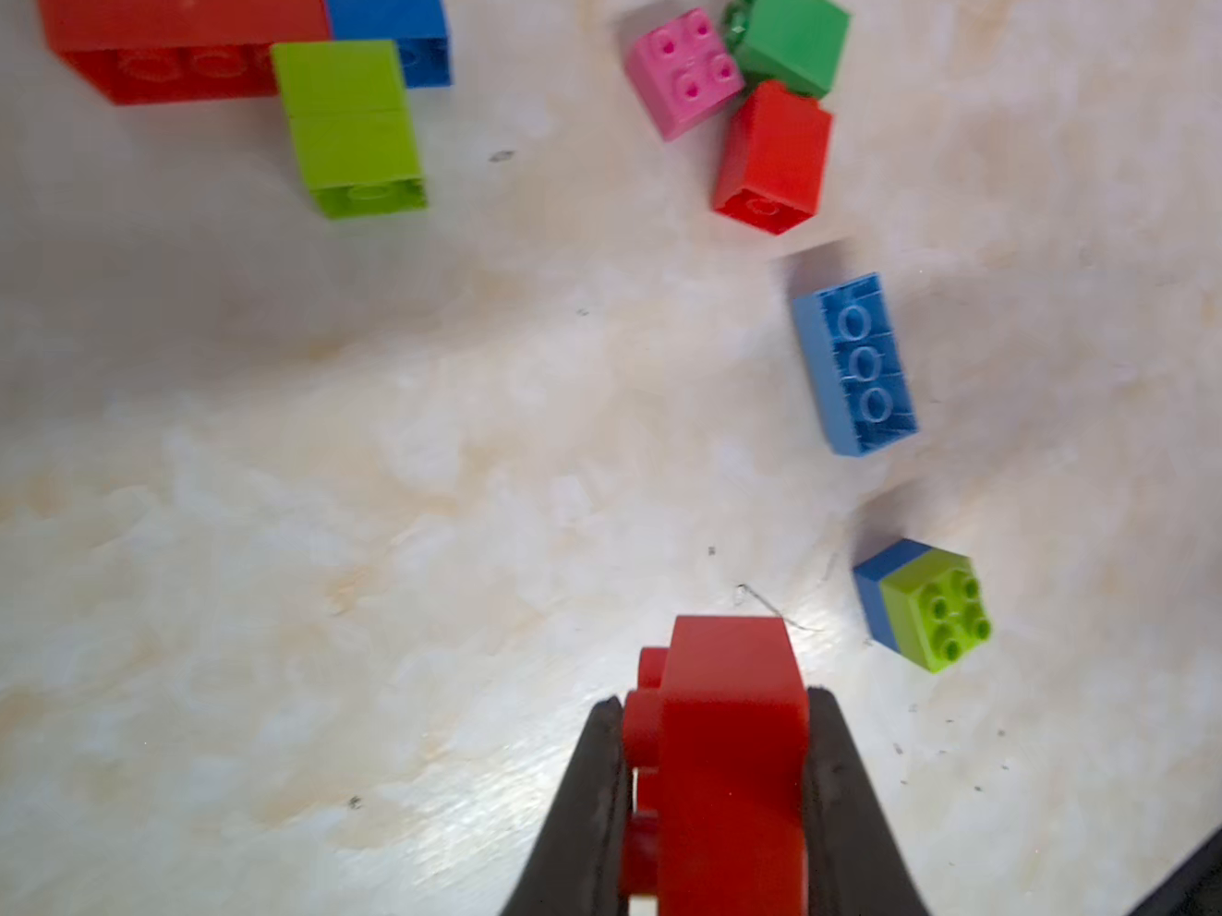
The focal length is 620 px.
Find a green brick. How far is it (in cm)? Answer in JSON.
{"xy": [782, 23], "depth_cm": 23.0}
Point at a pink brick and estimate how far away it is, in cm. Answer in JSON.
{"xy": [684, 73], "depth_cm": 22.3}
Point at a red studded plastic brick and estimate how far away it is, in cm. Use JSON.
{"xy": [777, 150], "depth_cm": 22.7}
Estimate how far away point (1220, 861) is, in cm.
34.7
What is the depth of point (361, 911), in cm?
19.8
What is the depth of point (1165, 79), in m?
0.355
